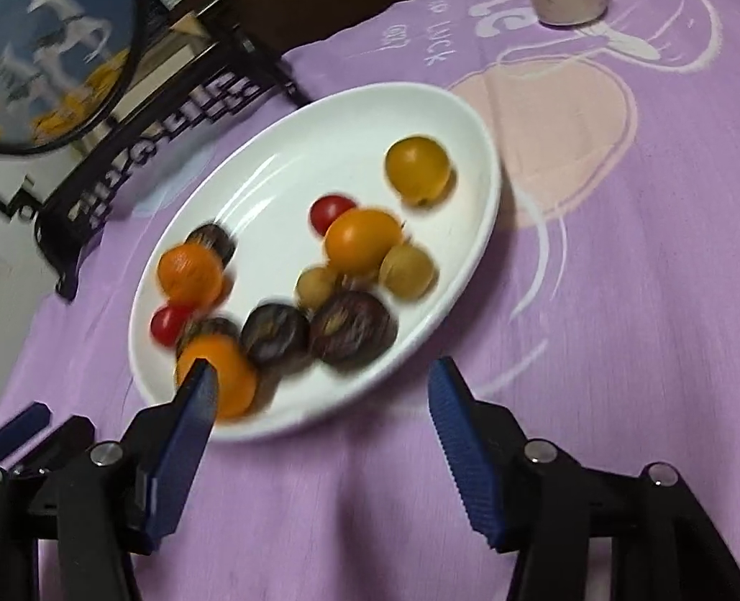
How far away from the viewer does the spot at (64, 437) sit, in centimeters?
It's 16.9 cm away.
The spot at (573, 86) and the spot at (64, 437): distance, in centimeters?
Around 34.9 cm.
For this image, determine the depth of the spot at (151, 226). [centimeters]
Around 44.0 cm.
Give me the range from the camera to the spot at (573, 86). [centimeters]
Approximately 23.6 cm.
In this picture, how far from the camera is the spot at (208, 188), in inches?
13.1 in or so.
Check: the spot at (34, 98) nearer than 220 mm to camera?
No.
